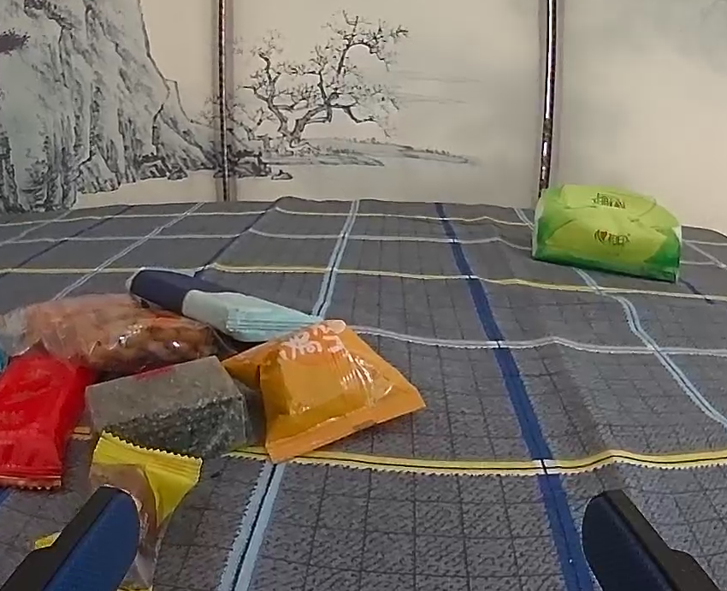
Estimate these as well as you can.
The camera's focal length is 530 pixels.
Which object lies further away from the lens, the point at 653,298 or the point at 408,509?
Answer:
the point at 653,298
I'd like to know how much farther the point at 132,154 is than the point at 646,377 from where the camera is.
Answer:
about 534 mm
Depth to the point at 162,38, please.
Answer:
about 728 mm
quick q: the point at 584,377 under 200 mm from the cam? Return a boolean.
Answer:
false
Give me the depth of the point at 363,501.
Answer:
about 177 mm
